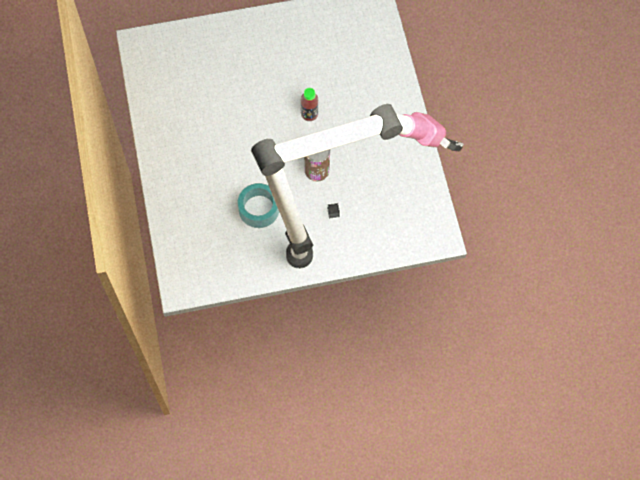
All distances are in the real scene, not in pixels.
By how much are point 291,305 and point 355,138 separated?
1.494 m

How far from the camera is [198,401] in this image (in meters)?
3.675

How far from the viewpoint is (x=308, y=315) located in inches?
149.23

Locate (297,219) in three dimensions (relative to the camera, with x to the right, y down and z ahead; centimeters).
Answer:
(-5.2, -4.7, 264.5)

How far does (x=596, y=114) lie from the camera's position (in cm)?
409.2

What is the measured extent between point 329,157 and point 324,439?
110.9 cm

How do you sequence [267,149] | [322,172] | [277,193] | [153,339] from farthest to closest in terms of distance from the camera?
[153,339]
[322,172]
[277,193]
[267,149]

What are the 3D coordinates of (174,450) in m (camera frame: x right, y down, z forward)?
(-0.457, 0.661, 3.613)

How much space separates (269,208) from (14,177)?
54.54 inches

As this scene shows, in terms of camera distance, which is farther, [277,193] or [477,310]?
[477,310]

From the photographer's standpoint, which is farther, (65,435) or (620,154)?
(620,154)

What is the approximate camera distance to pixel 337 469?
3594 mm

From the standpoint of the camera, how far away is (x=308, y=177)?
298.0cm

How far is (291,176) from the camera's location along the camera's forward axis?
9.822ft

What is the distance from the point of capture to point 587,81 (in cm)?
414.5

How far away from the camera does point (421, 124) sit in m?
2.485

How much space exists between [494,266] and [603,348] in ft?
1.457

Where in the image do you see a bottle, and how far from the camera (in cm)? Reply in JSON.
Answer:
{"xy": [309, 105], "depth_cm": 298.3}
